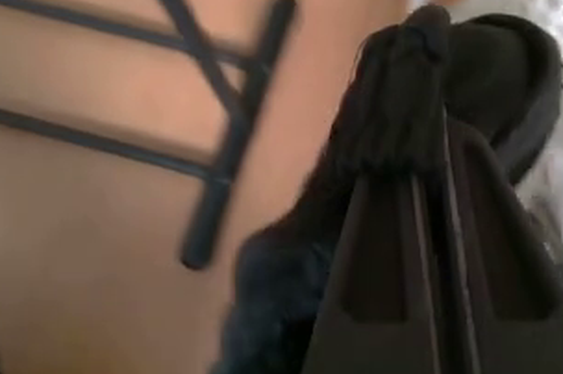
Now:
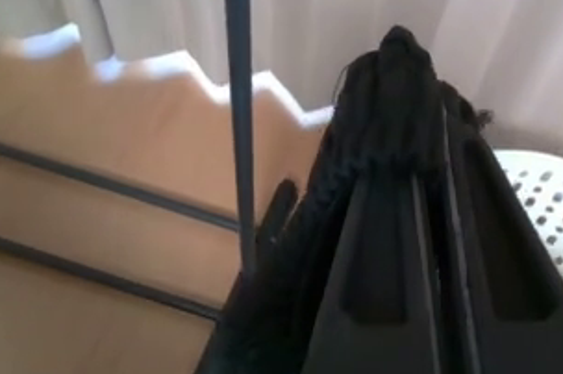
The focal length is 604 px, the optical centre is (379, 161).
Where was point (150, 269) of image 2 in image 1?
[121, 116]
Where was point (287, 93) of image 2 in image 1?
out of view
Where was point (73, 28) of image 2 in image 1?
out of view
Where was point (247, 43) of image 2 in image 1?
out of view
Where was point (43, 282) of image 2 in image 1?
out of view
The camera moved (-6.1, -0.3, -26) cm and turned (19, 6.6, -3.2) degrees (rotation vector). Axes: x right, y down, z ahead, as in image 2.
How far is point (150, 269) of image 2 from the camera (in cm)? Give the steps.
Same point in image 1: (121, 116)
Lens distortion: small
Without the rotation = (121, 116) rotated by (-19, -6.6, 3.2) degrees = (22, 305)
Disparity in x = 22 - 150 = -128 px
Pixels from centre = 22 - 379 = -357 px
Depth = (focal length × move right - pixels from centre × move ahead) / disparity = (604 × (-6.1) - (-357) × (-26)) / (-128) = (-3684.4 - 9282) / (-128) = -12966.4 / (-128) = 101.3 cm
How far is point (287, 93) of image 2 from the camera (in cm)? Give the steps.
Same point in image 1: out of view, so can't triangulate
Estimated depth ≈ 123.4 cm
